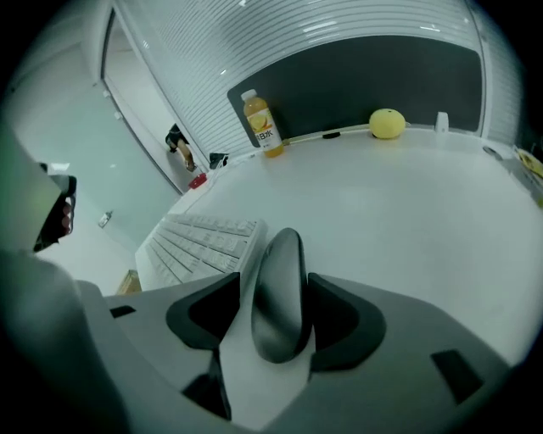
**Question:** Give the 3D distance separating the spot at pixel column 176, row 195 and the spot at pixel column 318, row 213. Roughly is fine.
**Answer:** About 153 cm

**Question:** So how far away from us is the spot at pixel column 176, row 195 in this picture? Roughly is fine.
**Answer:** About 120 cm

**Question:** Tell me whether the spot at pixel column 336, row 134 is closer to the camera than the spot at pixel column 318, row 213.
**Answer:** Nope

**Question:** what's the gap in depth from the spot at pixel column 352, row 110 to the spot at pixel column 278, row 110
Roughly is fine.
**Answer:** About 8 cm

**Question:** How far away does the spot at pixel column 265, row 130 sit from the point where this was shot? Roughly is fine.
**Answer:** About 31 cm

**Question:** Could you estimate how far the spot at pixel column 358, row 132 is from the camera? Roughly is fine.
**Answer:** About 27 cm

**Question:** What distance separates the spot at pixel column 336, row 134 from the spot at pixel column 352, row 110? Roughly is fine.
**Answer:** About 8 cm

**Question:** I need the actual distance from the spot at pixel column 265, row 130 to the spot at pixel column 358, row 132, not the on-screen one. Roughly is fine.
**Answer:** About 25 cm

